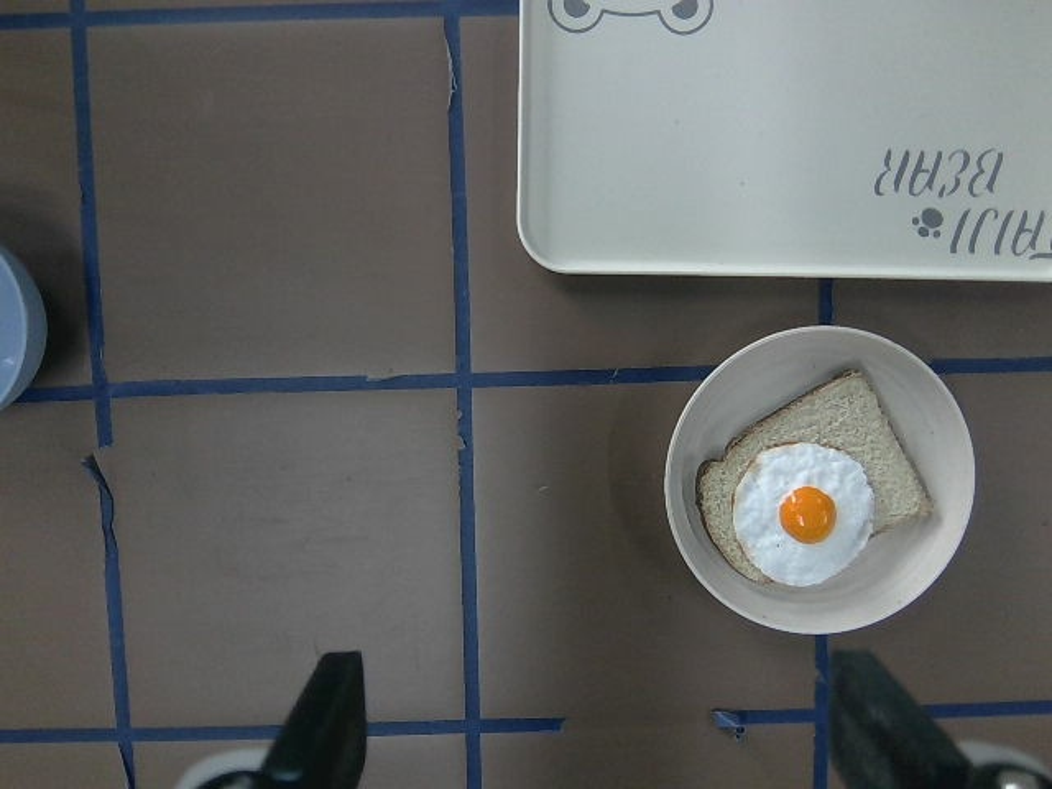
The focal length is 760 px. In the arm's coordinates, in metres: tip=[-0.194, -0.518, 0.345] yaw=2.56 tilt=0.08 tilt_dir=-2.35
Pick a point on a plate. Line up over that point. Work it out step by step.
Plate: pixel (783, 365)
Going straight down, the gripper lands at: (545, 466)
Error right in the image ≈ 0.153 m
Error up in the image ≈ 0.064 m
Image right, in the arm's axes = (cos(yaw), sin(yaw)) = (cos(2.56), sin(2.56)) = (-0.836, 0.549)
Image up, in the arm's axes = (-sin(yaw), cos(yaw)) = (-0.549, -0.836)
Move = error right × image right + error up × image up = 0.153 × (-0.836, 0.549) + 0.064 × (-0.549, -0.836) = (-0.163, 0.030) m
Target = tip + move = (-0.194, -0.518) + (-0.163, 0.030) = (-0.357, -0.488) m
Length of the move = √((-0.163)² + 0.030²) = 0.166 m
Lined up before moving (within 0.02 m)? 0.166 ≥ 0.02, so no
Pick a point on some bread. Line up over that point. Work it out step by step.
Bread: pixel (839, 415)
Going straight down, the gripper lands at: (545, 466)
Error right in the image ≈ 0.187 m
Error up in the image ≈ 0.032 m
Image right, in the arm's axes = (cos(yaw), sin(yaw)) = (cos(2.56), sin(2.56)) = (-0.836, 0.549)
Image up, in the arm's axes = (-sin(yaw), cos(yaw)) = (-0.549, -0.836)
Move = error right × image right + error up × image up = 0.187 × (-0.836, 0.549) + 0.032 × (-0.549, -0.836) = (-0.174, 0.076) m
Target = tip + move = (-0.194, -0.518) + (-0.174, 0.076) = (-0.368, -0.442) m
Length of the move = √((-0.174)² + 0.076²) = 0.190 m
Lined up before moving (within 0.02 m)? 0.190 ≥ 0.02, so no
